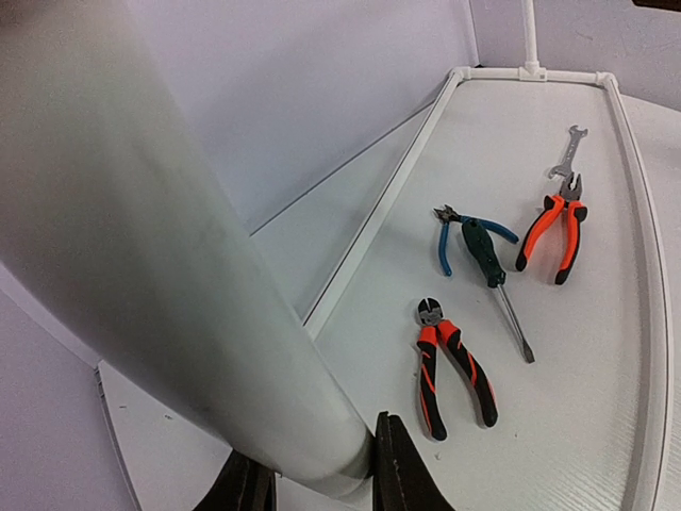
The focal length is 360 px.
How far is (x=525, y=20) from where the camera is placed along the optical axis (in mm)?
606

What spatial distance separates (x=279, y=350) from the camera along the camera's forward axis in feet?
0.197

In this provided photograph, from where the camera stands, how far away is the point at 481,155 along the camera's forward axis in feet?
1.843

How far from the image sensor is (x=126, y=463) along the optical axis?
0.357 m

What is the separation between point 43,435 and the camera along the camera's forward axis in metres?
0.276

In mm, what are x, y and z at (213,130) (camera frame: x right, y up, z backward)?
(-178, 182, -514)

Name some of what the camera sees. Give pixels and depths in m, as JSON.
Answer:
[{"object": "green-handled screwdriver", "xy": [494, 277], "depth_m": 0.376}, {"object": "steel wrench", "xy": [567, 149], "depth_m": 0.505}]

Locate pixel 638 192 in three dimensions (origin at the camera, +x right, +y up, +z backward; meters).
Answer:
(0.446, 0.084, -0.391)

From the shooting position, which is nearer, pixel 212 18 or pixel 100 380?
pixel 212 18

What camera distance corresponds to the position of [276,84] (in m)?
0.549

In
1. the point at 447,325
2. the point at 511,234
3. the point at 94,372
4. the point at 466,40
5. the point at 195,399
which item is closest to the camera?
the point at 195,399

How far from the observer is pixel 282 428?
6.4cm

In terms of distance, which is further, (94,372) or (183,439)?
(94,372)

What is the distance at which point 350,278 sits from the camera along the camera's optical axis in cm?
46.3

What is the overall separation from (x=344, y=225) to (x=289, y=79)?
0.860 feet

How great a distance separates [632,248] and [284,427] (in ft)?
1.560

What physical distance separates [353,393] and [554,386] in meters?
0.202

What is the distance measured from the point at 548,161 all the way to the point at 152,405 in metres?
0.684
